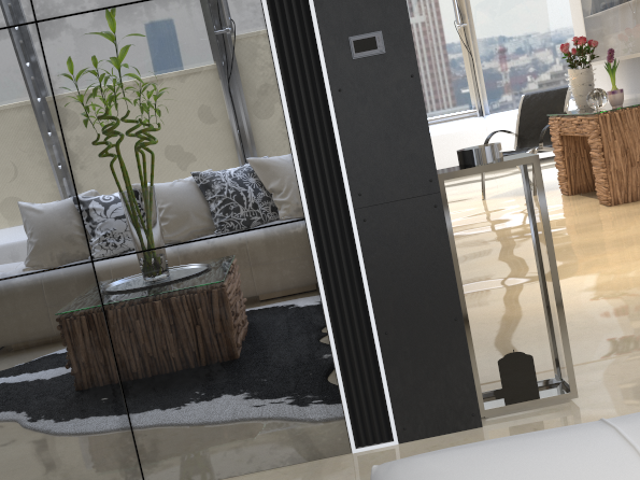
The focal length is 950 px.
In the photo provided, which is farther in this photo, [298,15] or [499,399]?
[499,399]

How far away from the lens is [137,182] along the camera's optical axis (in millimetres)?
3095

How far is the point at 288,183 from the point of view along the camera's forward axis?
122 inches

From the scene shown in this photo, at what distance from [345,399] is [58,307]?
39.3 inches

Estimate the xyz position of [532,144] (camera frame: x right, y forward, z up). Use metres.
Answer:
(2.21, 9.88, 0.99)

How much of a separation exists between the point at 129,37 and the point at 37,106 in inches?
14.5

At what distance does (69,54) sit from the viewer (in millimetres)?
3039

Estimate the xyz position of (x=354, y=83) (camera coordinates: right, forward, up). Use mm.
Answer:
(111, 3074, 503)

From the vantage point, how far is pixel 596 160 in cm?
767

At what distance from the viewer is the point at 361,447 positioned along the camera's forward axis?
127 inches

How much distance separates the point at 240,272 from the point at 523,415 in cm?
109

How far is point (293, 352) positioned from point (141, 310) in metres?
0.52

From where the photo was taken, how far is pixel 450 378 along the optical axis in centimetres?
320

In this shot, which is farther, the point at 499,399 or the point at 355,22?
the point at 499,399

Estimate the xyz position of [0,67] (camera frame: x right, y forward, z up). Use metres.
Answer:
(-1.01, 3.04, 0.55)

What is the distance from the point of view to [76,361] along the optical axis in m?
3.16

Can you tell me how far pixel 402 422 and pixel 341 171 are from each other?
0.87 meters

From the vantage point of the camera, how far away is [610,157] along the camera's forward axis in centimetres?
754

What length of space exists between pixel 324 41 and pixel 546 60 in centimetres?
1031

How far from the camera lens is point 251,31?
3.05 m
